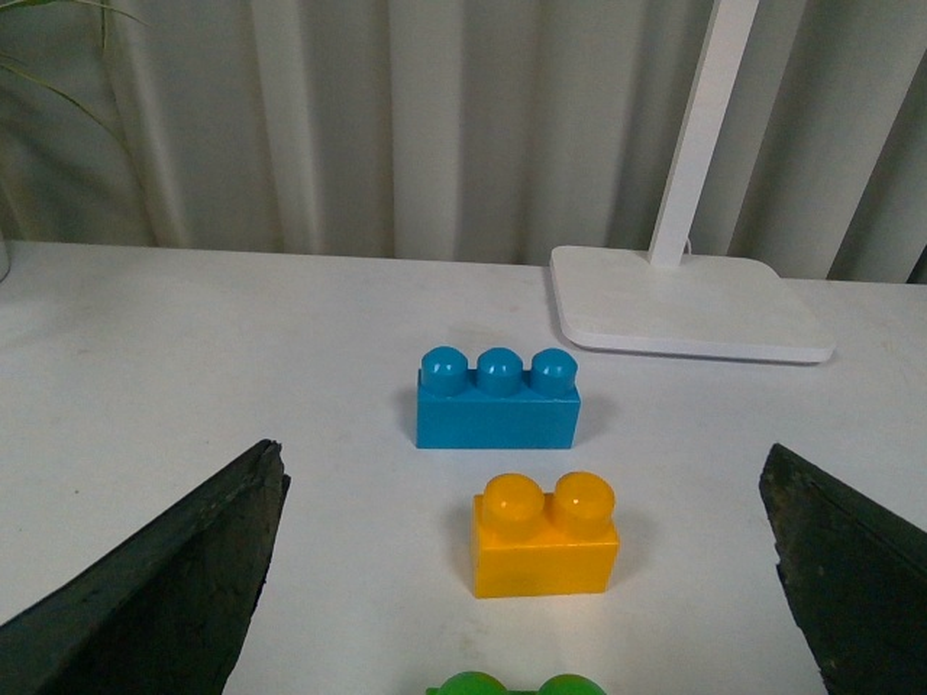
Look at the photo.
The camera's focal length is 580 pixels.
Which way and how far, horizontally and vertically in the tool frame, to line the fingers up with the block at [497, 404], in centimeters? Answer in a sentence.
The sideways and vertical offset from the gripper's axis to the block at [497, 404] is 1.0 centimeters right and 12.1 centimeters down.
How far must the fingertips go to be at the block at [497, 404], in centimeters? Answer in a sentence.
The Euclidean distance from the gripper fingertips to the block at [497, 404] is 22.6 centimeters.
